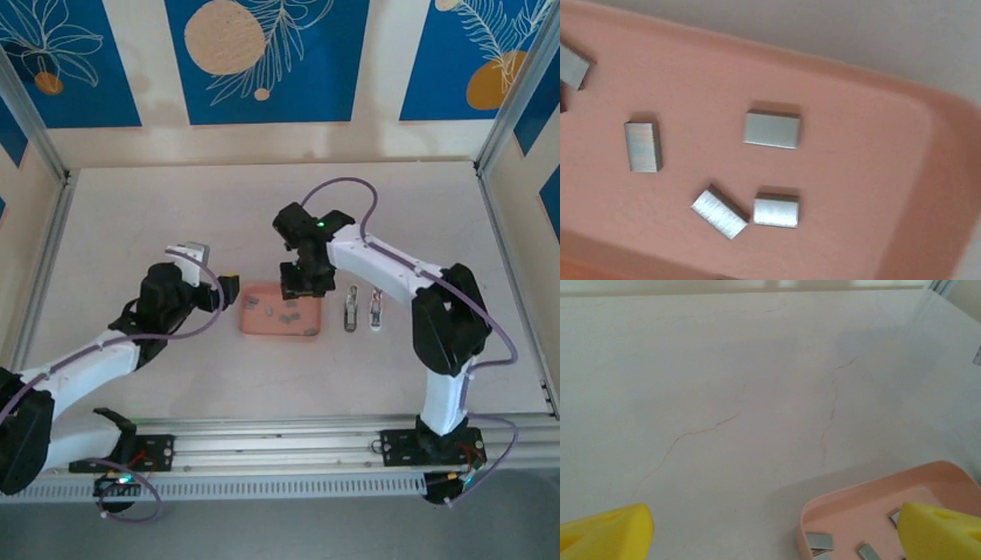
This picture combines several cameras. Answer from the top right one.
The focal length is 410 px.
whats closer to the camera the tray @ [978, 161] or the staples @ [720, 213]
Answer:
tray
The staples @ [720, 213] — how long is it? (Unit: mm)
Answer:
23
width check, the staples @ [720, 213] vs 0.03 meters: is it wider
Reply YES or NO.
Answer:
NO
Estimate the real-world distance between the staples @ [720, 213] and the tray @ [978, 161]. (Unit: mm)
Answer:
96
